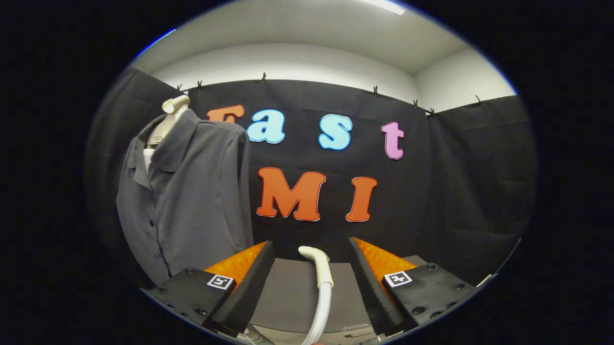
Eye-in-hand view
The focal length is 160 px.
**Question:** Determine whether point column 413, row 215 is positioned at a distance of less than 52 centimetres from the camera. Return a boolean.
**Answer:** False

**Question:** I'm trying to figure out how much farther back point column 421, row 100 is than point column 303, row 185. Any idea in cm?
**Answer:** 62.3 centimetres

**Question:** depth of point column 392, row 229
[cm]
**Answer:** 90.4 centimetres

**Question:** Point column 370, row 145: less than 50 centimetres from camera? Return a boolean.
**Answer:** False

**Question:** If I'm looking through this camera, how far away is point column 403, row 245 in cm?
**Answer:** 89.2 centimetres

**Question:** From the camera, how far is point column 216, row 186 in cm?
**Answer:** 21.7 centimetres

